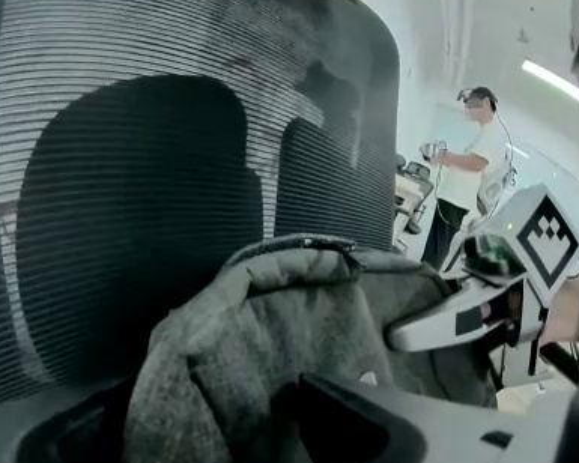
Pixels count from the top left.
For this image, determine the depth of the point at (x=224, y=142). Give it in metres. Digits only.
0.131
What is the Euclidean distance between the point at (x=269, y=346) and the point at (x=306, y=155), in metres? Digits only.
0.147
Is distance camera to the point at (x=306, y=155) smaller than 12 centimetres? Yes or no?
no
